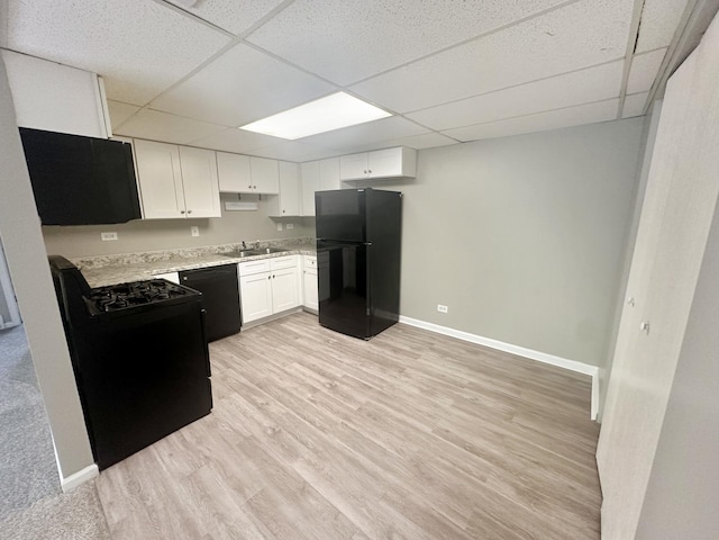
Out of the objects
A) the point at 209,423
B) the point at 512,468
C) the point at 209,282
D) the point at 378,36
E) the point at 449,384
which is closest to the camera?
the point at 378,36

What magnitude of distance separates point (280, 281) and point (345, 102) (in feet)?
8.21

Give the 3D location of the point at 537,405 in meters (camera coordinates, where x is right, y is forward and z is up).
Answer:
(1.42, 2.21, -1.08)

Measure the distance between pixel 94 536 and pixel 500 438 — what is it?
2292mm

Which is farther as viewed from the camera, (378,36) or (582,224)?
(582,224)

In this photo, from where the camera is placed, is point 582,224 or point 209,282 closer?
point 582,224

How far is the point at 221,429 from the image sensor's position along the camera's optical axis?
1977 mm

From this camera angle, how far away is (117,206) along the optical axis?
171 centimetres

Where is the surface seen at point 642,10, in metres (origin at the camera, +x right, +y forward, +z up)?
(1.02, 1.00, 0.93)

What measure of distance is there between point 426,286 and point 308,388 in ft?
6.25

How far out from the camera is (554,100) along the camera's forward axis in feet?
6.05

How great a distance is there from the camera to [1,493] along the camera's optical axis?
4.96ft

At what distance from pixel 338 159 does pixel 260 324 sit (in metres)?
2.49

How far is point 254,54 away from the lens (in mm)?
1319

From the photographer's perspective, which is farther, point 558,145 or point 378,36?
point 558,145

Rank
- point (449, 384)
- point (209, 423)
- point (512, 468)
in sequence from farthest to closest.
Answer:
point (449, 384) > point (209, 423) > point (512, 468)

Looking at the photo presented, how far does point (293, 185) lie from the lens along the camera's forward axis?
170 inches

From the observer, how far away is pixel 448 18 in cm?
107

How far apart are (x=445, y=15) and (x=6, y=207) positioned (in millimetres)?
2070

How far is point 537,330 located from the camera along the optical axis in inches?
112

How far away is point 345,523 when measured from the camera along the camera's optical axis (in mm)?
1375

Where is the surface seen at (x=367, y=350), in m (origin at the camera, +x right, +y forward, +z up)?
(0.09, 3.10, -0.90)

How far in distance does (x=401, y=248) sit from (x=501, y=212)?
126 cm
